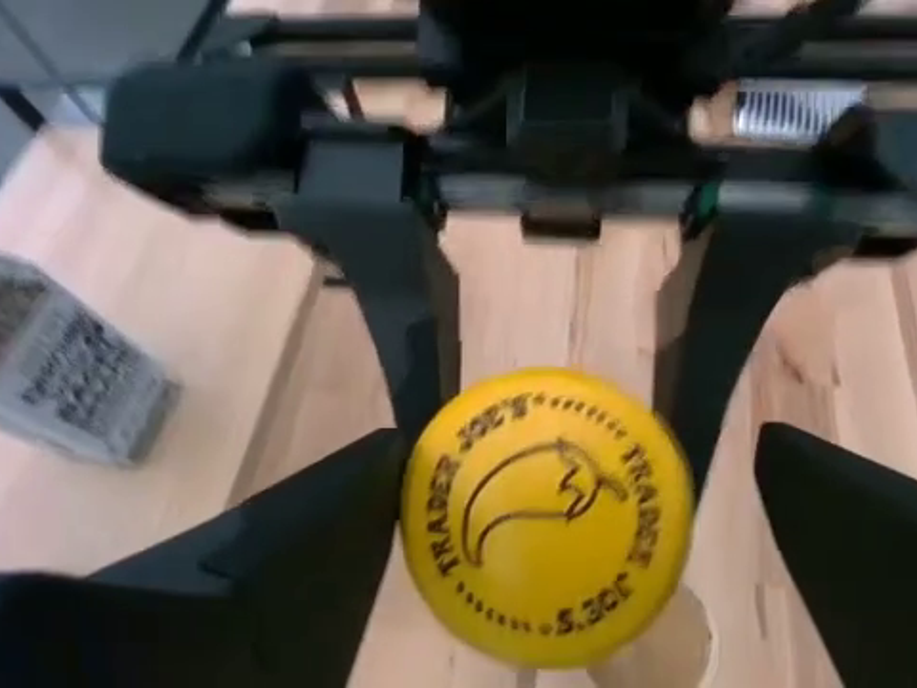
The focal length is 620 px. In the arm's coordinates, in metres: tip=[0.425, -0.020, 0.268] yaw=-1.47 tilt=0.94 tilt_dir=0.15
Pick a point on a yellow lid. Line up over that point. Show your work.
Yellow lid: pixel (545, 516)
Going straight down, the gripper lands at: (587, 457)
Gap right in the picture ≈ -0.007 m
Gap up in the picture ≈ -0.012 m
Picture right, in the arm's axes = (cos(yaw), sin(yaw)) = (cos(-1.47), sin(-1.47)) = (0.101, -0.995)
Picture up, in the arm's axes = (-sin(yaw), cos(yaw)) = (0.995, 0.101)
Move = gap right * picture right + gap up * picture up = -0.007 * (0.101, -0.995) + (-0.012) * (0.995, 0.101) = (-0.013, 0.006) m
Target = tip + move = (0.425, -0.020) + (-0.013, 0.006) = (0.412, -0.014) m
Distance to move = sqrt((-0.013)^2 + 0.006^2) = 0.014 m
Lined up to begin with (within 0.02 m)? 0.014 < 0.02, so yes
